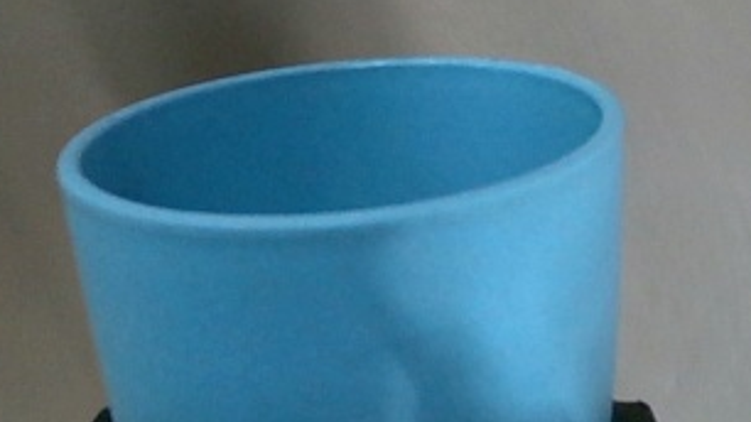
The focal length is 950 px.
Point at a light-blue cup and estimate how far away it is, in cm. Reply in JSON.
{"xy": [349, 266], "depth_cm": 10.4}
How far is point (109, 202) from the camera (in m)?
0.115
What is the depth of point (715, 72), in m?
0.306
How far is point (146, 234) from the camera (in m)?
0.109
